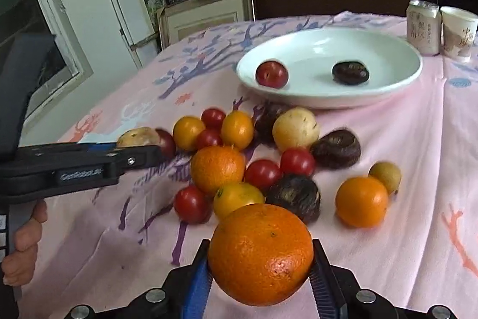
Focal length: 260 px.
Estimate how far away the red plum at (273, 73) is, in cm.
31.5
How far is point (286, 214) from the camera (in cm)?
11.1
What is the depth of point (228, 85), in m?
0.377
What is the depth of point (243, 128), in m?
0.248
